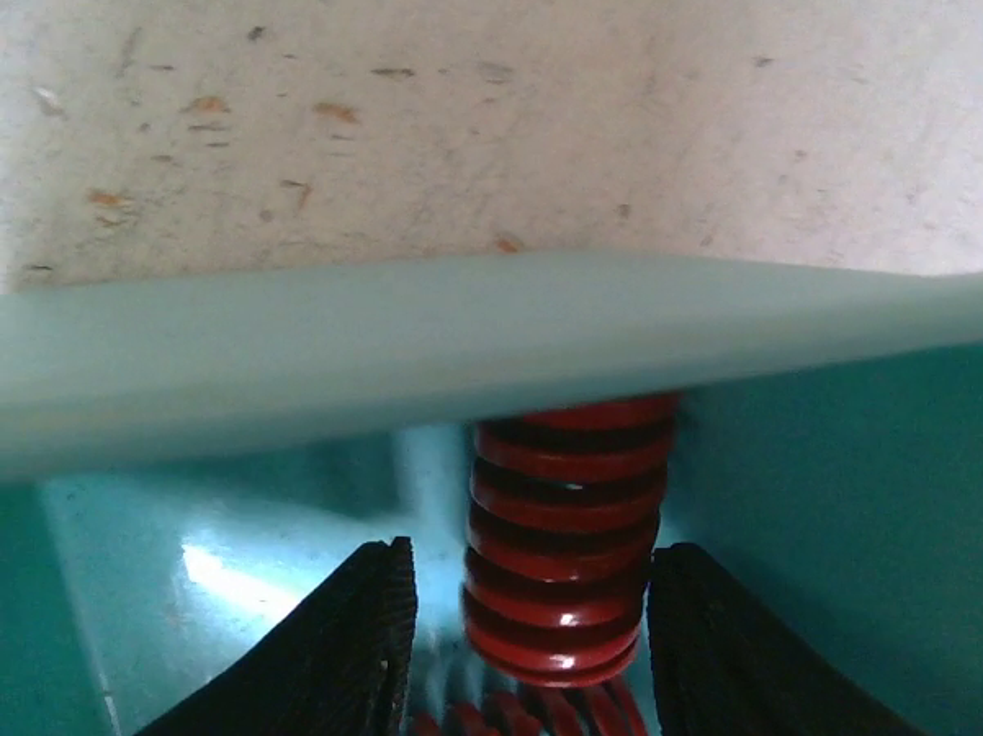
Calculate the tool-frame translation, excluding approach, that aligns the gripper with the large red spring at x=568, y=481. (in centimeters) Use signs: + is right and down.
(0.4, -1.9)
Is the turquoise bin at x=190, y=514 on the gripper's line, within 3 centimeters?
No
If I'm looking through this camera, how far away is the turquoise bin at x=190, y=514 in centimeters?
9.6
